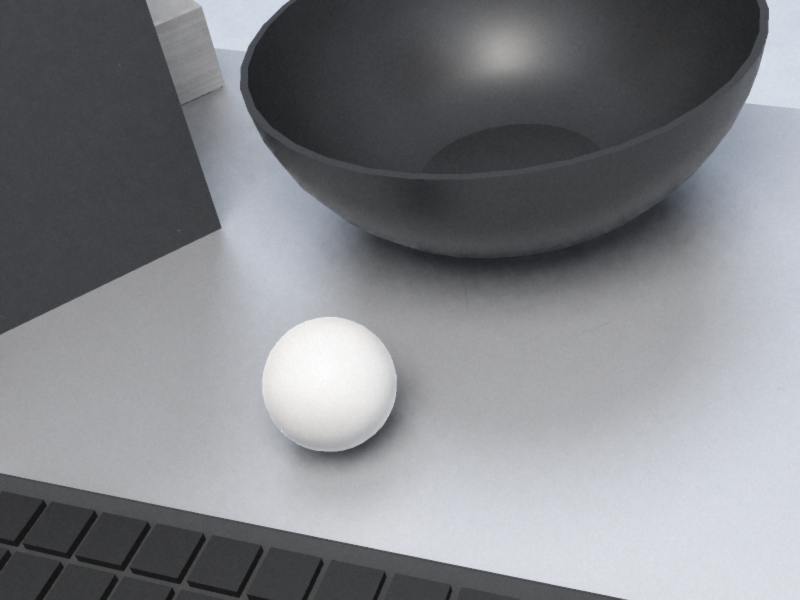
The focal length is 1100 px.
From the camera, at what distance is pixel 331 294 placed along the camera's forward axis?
42.1 centimetres

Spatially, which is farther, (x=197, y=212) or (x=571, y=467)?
(x=197, y=212)

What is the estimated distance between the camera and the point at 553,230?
363mm

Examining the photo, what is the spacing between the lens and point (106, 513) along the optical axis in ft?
1.089

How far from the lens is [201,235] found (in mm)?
462

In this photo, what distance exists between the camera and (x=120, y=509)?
0.336 m

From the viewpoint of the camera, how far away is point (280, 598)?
298 mm

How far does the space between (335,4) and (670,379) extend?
0.733 feet

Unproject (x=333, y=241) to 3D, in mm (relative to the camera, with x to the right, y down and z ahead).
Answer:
(-27, -24, 446)

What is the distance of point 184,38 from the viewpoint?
53.5cm

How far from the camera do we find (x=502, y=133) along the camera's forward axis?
18.85 inches

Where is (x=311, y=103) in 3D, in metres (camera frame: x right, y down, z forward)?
(-0.037, -0.082, 0.460)

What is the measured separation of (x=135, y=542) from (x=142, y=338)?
4.49 inches

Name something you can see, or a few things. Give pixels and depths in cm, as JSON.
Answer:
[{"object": "ball", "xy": [329, 384], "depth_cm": 33.1}]

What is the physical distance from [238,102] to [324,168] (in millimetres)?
200

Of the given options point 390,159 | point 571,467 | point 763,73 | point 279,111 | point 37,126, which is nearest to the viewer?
point 571,467

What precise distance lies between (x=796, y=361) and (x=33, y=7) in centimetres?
28.2

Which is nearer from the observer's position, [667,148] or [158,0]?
[667,148]
